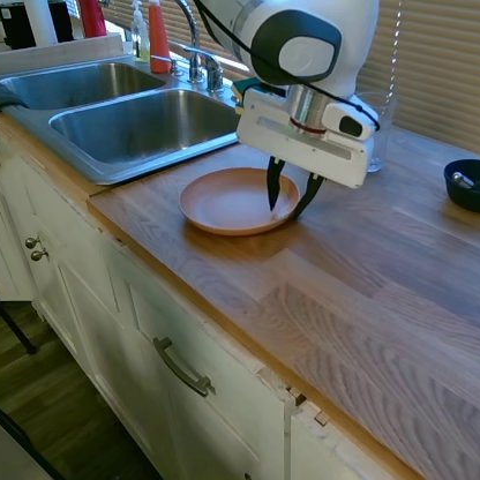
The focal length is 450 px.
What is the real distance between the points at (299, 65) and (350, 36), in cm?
7.7
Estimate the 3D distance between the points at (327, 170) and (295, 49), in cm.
19.8
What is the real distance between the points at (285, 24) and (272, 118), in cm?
17.5
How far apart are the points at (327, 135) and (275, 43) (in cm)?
17.0
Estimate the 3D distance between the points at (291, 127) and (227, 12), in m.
0.174
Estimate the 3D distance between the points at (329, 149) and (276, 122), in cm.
8.3
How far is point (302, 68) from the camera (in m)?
0.499
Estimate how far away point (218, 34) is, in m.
0.544
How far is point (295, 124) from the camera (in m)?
0.607
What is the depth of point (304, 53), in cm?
48.8
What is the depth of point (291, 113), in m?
0.592
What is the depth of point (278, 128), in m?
0.633
